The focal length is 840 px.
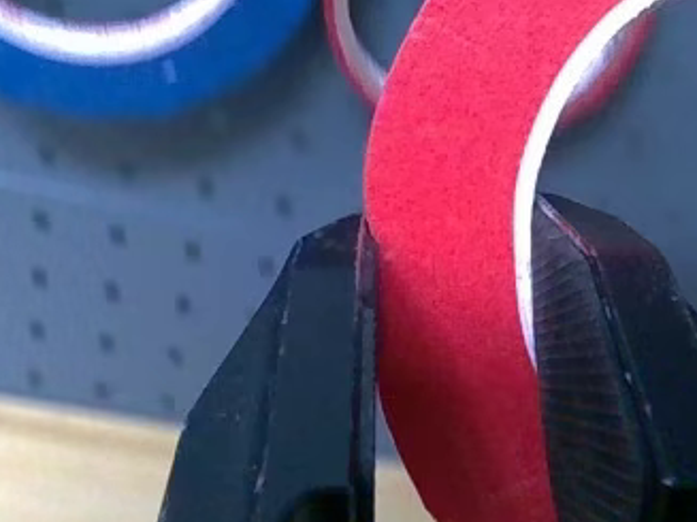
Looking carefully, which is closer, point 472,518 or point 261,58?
point 472,518

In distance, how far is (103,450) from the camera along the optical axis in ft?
1.028

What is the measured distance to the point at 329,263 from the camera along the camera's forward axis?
0.267 feet

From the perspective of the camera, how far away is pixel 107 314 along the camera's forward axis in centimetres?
29.1

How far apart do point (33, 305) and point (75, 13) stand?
0.362ft

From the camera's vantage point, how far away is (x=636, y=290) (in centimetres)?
7.5

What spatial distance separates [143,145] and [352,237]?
6.69 inches

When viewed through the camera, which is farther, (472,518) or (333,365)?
(472,518)

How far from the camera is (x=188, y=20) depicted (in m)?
0.196

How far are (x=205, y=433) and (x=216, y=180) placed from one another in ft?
0.618

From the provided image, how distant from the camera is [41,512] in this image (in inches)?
11.51

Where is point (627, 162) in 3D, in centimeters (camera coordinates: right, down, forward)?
(7.8, -2.8, 23.2)

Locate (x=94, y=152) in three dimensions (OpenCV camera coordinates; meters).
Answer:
(-0.074, -0.032, 0.246)

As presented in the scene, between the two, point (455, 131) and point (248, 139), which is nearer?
point (455, 131)

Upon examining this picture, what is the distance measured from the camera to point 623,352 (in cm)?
6.9

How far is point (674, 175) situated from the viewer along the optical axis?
0.234m

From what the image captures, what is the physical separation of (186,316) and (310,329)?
0.224 metres

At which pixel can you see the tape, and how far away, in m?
[461,231], 0.092 m
